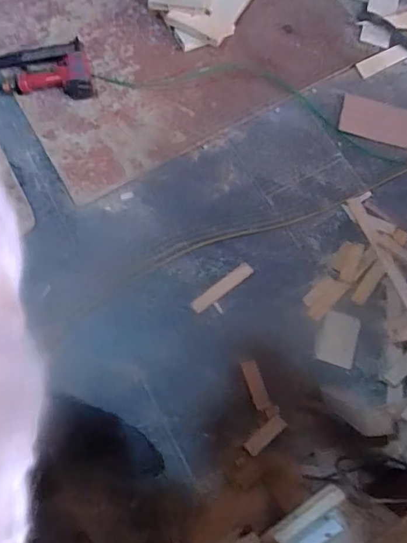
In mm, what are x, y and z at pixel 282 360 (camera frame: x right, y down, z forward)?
(219, 249, 1218)

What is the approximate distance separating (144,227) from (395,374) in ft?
2.698

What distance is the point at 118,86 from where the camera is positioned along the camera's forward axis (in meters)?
1.432

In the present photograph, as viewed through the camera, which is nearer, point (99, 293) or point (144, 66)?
point (99, 293)

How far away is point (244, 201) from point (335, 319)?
445 millimetres

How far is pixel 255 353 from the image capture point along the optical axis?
1.226 m

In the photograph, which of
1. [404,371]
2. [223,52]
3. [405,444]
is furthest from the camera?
[223,52]

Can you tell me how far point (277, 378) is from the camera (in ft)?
3.933

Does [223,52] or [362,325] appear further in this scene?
[223,52]

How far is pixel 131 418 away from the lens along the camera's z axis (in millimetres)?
1186

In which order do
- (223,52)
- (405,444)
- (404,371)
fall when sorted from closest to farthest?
(405,444) < (404,371) < (223,52)

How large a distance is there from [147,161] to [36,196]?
0.369 m

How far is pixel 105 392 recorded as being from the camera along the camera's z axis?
3.921 ft

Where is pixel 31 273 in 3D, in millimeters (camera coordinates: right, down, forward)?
(-523, 6, 1264)

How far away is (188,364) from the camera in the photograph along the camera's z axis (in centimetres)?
122.8

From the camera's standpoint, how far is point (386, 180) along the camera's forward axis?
138.5cm

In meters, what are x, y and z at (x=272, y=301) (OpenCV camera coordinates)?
(0.203, 0.088, 1.271)

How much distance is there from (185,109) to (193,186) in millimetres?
283

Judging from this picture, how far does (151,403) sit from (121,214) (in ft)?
1.874

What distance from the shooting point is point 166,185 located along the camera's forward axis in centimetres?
134.8

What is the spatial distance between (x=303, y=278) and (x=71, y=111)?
925mm

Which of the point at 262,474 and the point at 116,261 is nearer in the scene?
the point at 262,474

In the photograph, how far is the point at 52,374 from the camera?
3.850 ft
